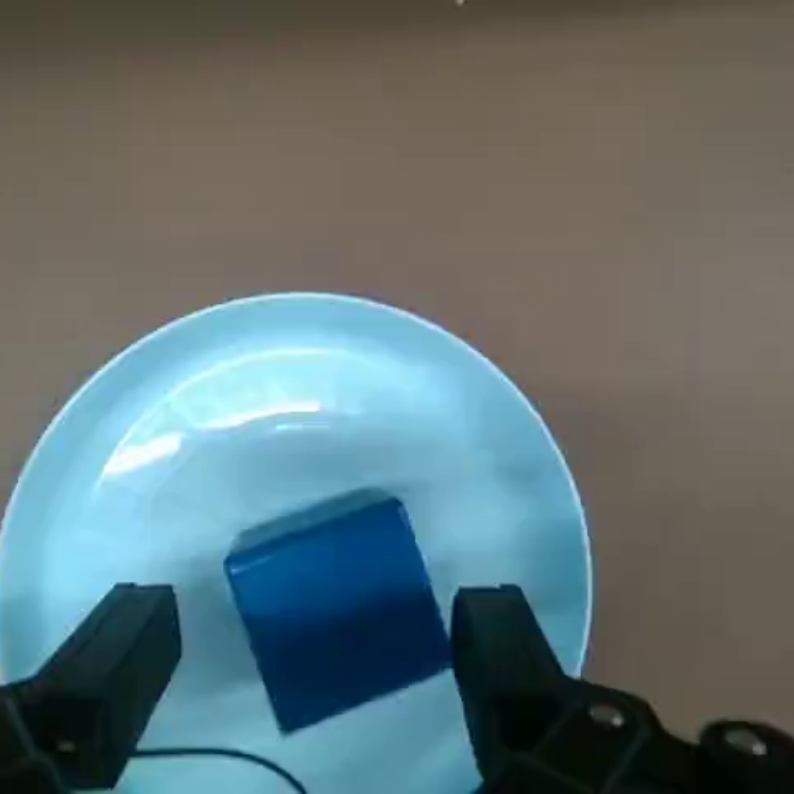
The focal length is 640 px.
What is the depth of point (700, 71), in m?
0.245
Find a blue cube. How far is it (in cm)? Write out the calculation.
Location: (331, 591)
Endpoints: (249, 637), (427, 575)
Span in the image = sqrt((427 - 249)^2 + (637 - 575)^2) = 188 px
True span ≈ 5.1 cm
Distance = focal length * true span / span in the image = 640 * 5.1 / 188 = 17.4 cm
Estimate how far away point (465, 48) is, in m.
0.232
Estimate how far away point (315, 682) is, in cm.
17.2
